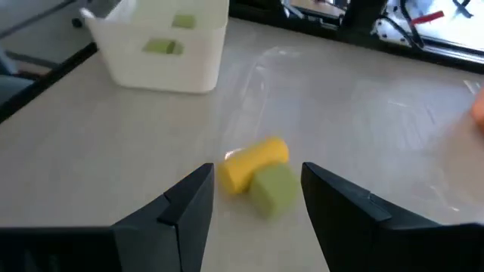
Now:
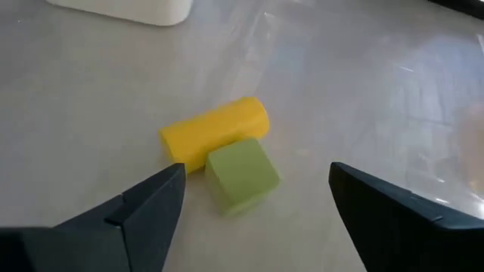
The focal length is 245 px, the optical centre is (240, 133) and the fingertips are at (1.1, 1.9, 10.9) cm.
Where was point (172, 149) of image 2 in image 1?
[231, 175]
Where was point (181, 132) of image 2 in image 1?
[235, 163]
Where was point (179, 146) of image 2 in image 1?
[235, 173]
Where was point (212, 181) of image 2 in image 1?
[256, 195]
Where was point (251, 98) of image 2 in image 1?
[274, 136]
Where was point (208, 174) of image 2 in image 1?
[253, 190]
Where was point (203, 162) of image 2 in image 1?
[249, 182]
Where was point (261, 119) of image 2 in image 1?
[284, 149]
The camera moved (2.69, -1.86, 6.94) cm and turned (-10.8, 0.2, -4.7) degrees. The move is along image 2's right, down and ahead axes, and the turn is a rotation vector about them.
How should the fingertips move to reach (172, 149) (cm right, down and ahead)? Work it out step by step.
Match in image 1: (231, 175)
Lens distortion: small
Without the rotation = (231, 175) rotated by (10.8, -0.2, 4.7) degrees = (229, 128)
Shift in x = 229 - 172 = 57 px
Pixels from centre = 229 - 240 = -11 px
Depth = (focal length * move right - pixels from centre * move ahead) / shift = (245 * 2.69 - (-11) * 6.94) / 57 = (659.05 - (-76.34)) / 57 = 735.39 / 57 = 12.9 cm
Right of the camera = (x - centre x) * depth / focal length = (172 - 240) * 12.9 / 245 = -3.6 cm
Down from the camera = (y - centre y) * depth / focal length = (149 - 133) * 12.9 / 245 = 0.8 cm
Offset = (right, down, depth) - fingertips = (-3.6, 0.8, 12.9) - (1.1, 1.9, 10.9) = (-4.7, -1.1, 2.0) cm
Between the fingers? no
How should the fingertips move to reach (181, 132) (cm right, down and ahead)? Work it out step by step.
Match in image 1: (235, 163)
Lens distortion: small
Without the rotation = (235, 163) rotated by (10.8, -0.2, 4.7) degrees = (234, 116)
Shift in x = 234 - 181 = 53 px
Pixels from centre = 234 - 240 = -6 px
Depth = (focal length * move right - pixels from centre * move ahead) / shift = (245 * 2.69 - (-6) * 6.94) / 53 = (659.05 - (-41.64)) / 53 = 700.69 / 53 = 13.2 cm
Right of the camera = (x - centre x) * depth / focal length = (181 - 240) * 13.2 / 245 = -3.2 cm
Down from the camera = (y - centre y) * depth / focal length = (132 - 133) * 13.2 / 245 = -0.1 cm
Offset = (right, down, depth) - fingertips = (-3.2, -0.1, 13.2) - (1.1, 1.9, 10.9) = (-4.3, -2.0, 2.3) cm
Between the fingers? no
